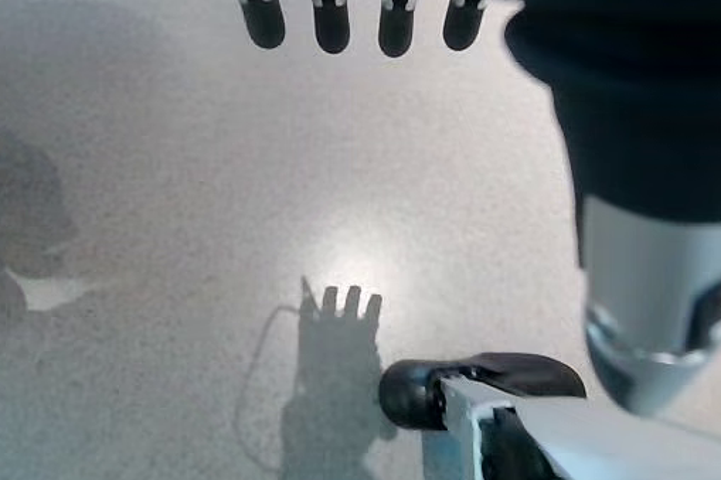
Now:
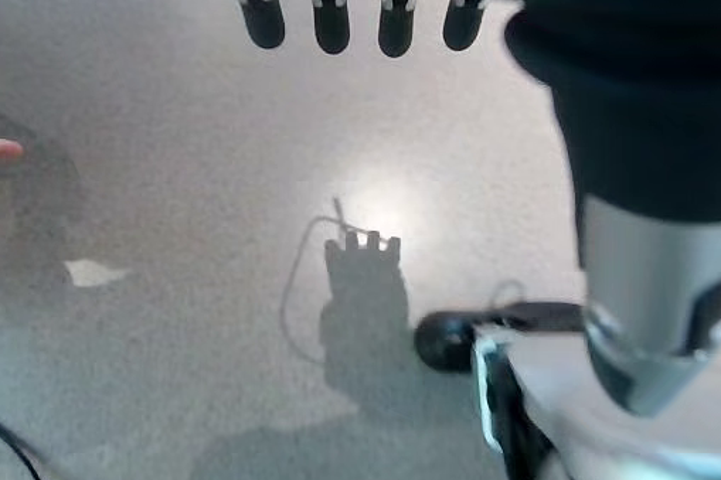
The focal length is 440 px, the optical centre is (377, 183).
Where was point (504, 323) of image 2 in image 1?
[472, 373]
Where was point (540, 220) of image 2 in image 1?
[513, 269]
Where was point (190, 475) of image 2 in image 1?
out of view
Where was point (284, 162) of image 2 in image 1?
[255, 199]
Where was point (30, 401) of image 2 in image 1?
out of view
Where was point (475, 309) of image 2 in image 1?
[441, 358]
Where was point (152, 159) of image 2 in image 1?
[119, 189]
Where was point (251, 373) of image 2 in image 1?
[199, 424]
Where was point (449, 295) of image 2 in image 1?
[418, 344]
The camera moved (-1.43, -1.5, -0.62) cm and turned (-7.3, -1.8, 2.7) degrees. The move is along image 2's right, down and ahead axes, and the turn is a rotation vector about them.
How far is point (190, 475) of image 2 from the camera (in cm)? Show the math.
Match in image 1: out of view, so can't triangulate
Depth by eye ≈ 40.6 cm
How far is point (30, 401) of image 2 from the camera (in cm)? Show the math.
Match in image 1: out of view, so can't triangulate
Depth by eye ≈ 42.6 cm
